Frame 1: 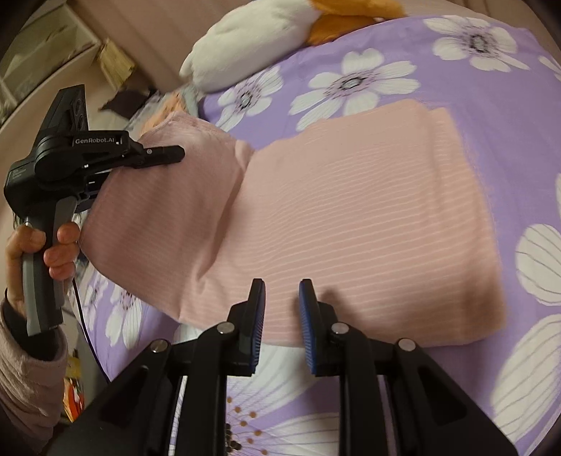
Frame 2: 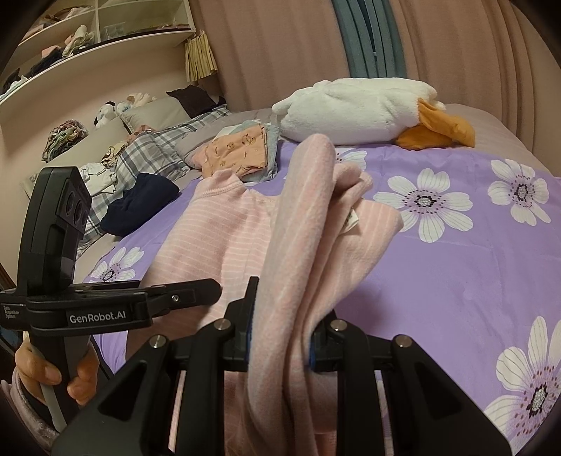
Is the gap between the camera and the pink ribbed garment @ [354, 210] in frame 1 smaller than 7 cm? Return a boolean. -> False
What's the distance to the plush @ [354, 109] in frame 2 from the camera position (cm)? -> ~48.5 cm
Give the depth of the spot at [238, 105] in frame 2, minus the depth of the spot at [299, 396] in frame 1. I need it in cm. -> 140.0 cm
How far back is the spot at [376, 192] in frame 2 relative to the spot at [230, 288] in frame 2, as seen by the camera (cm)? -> ~30.9 cm
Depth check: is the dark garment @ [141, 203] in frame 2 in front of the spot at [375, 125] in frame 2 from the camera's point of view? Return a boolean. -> False
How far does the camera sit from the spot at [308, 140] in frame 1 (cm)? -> ~24.7 cm
